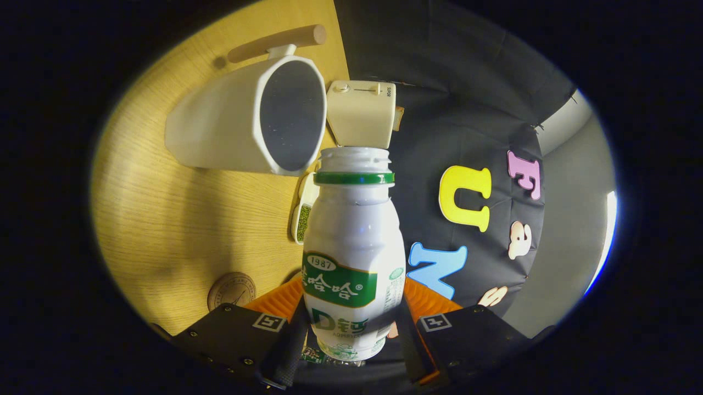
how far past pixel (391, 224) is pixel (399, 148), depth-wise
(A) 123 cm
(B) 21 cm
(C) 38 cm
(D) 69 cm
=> (D)
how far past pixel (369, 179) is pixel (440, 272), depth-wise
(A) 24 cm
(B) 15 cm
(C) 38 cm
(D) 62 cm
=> (D)
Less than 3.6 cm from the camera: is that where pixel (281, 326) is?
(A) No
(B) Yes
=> (A)
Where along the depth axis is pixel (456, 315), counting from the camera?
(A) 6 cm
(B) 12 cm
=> (A)
